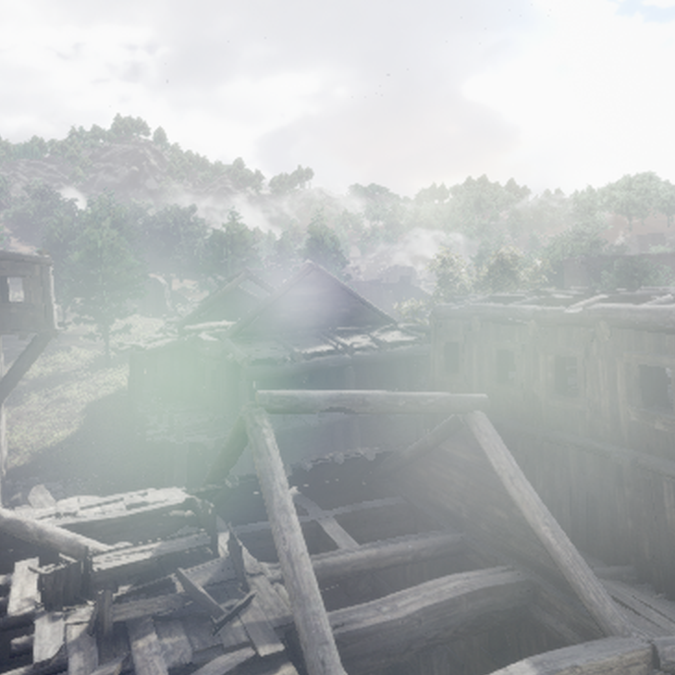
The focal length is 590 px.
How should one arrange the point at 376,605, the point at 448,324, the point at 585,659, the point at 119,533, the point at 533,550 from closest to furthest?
the point at 585,659
the point at 376,605
the point at 533,550
the point at 119,533
the point at 448,324

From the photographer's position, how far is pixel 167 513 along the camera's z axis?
1539 centimetres

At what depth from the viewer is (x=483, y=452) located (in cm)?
1253

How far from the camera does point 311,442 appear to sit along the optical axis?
26717 millimetres

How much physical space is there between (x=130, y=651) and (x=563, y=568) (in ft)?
22.3

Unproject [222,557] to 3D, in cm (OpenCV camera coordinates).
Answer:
(-197, 375, 1131)

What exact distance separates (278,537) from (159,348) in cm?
2013

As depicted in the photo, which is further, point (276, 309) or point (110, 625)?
point (276, 309)

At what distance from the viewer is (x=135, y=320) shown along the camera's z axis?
195 ft

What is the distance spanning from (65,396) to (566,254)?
38.1 m

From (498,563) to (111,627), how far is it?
6.86m

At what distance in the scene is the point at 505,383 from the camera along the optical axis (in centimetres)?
1591

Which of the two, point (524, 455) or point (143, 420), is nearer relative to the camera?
point (524, 455)

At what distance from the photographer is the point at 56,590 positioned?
34.8 feet

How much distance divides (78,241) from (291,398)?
142 ft

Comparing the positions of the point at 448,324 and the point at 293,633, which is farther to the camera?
the point at 448,324

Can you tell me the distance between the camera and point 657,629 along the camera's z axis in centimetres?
1016

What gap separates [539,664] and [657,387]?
10.4 meters

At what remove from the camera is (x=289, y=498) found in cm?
1026

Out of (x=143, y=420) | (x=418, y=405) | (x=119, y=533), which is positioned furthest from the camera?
(x=143, y=420)

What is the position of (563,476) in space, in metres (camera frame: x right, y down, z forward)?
(5.26, 3.11, 14.15)

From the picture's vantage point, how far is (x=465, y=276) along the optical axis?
101 feet

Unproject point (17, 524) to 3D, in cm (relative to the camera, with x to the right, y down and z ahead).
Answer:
(-669, 378, 1367)
